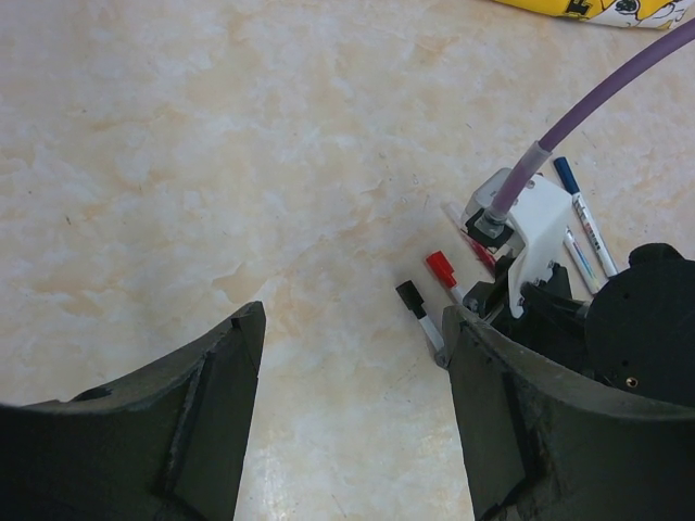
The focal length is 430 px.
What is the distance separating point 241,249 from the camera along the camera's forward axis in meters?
0.345

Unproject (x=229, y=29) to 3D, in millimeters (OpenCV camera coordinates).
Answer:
(-114, -213, 388)

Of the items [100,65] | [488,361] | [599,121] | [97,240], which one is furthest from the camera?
[599,121]

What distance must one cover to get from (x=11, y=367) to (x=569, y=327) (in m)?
0.359

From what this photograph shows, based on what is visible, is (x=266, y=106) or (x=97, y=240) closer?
(x=97, y=240)

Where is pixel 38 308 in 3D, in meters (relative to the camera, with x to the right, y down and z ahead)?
(-0.224, 0.034, 0.298)

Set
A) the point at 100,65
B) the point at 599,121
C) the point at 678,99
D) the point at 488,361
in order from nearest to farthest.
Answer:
the point at 488,361, the point at 100,65, the point at 599,121, the point at 678,99

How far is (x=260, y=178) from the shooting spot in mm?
363

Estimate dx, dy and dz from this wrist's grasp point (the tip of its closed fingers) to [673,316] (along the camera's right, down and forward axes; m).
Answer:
(0.118, 0.001, 0.006)

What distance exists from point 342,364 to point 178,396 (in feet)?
0.902

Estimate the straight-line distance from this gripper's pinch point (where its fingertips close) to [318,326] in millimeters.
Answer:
204

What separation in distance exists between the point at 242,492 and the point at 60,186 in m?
0.267

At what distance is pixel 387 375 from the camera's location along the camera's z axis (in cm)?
35.4

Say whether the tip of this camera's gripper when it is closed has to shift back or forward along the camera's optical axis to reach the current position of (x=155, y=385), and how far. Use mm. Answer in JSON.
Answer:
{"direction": "back", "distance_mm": 70}

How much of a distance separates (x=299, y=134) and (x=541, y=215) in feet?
0.759

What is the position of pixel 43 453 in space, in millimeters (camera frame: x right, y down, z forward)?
(-36, 23, 49)

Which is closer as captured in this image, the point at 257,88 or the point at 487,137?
the point at 257,88

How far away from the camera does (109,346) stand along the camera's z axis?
0.304 meters

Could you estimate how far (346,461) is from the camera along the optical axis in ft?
1.083

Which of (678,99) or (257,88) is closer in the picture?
(257,88)

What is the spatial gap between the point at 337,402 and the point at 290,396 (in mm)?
38

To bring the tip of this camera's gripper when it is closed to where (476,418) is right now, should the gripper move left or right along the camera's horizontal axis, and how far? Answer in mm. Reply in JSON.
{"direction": "right", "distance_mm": 31}

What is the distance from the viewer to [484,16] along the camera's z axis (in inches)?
18.68

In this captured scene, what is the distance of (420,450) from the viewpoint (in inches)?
13.66

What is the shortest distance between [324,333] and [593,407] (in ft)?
0.964

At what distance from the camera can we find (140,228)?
0.328 m

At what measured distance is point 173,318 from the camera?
1.050 ft
